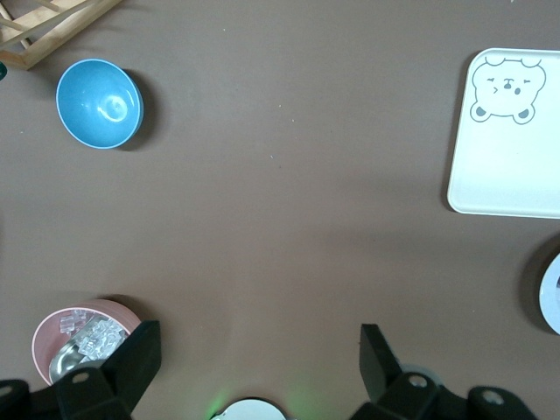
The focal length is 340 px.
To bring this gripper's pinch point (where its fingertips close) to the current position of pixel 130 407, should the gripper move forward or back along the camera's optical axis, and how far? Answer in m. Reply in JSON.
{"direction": "back", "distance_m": 0.037}

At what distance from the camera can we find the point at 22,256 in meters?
0.65

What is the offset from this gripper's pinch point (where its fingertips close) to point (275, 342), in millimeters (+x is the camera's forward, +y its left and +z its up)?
(506, 5, -193)

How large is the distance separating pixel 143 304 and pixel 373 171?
0.50 meters

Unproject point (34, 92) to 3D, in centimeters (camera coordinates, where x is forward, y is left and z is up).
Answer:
(57.8, 42.7, 20.9)

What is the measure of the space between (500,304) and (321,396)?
0.40 m

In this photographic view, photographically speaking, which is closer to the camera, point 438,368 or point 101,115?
point 101,115

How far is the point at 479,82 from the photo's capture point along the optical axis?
54.5 centimetres

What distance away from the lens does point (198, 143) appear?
587 millimetres

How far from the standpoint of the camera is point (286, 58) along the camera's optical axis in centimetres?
55.0

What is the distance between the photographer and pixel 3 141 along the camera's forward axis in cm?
60.0

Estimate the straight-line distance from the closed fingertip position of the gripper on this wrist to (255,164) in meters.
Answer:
0.46

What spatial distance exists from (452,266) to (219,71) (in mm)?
538

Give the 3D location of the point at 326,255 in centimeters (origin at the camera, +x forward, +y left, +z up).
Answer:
(62.5, -8.1, -7.6)

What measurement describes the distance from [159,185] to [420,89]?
1.558 ft

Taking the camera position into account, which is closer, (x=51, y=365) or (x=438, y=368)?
(x=51, y=365)

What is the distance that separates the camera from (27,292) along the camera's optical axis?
2.187ft

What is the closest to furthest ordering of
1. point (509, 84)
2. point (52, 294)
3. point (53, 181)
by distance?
point (509, 84)
point (53, 181)
point (52, 294)

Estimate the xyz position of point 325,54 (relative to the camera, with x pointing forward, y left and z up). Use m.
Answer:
(0.547, -0.070, 0.258)

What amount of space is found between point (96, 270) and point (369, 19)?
65.9 cm

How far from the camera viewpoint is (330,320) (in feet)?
2.15

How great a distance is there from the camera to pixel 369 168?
58.6cm

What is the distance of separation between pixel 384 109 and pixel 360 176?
117 millimetres

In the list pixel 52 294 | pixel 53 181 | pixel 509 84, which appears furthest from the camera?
pixel 52 294

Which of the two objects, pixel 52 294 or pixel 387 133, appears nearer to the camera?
pixel 387 133

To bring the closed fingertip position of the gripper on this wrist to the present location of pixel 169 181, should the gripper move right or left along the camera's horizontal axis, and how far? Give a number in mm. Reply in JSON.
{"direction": "left", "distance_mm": 192}

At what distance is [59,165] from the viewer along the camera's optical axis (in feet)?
1.99
